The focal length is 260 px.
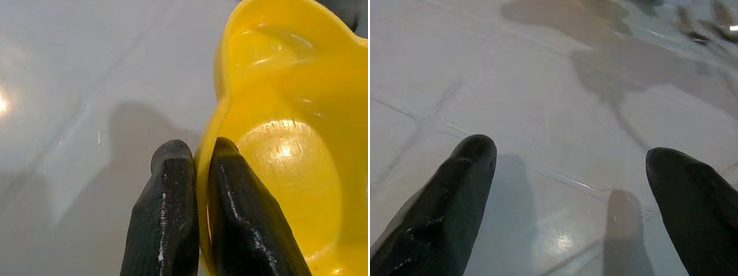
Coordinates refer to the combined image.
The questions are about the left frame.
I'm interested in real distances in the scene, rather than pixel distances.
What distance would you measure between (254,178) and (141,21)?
191mm

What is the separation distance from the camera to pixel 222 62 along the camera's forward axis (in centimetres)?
9.4

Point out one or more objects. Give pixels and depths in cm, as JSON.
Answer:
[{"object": "yellow bowl", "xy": [289, 147], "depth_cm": 13.4}]

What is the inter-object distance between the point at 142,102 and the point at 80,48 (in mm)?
55

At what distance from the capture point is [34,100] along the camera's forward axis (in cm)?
14.1

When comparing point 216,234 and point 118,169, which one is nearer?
point 216,234

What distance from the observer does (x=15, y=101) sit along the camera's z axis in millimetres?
136

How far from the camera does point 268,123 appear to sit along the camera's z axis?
0.134 meters

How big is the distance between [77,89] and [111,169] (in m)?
0.055

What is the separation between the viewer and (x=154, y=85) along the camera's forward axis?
18.5 centimetres

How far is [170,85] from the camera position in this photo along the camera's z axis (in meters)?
0.193

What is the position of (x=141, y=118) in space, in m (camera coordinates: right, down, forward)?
(-0.028, -0.013, 0.166)

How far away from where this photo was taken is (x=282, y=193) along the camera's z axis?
0.128m

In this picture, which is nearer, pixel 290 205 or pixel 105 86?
pixel 290 205

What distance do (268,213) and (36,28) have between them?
177 mm

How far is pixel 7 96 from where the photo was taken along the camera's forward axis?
0.135 m

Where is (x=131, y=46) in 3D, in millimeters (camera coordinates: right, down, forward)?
(-40, -70, 195)

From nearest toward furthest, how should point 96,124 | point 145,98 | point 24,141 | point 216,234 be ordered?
point 216,234 < point 24,141 < point 96,124 < point 145,98
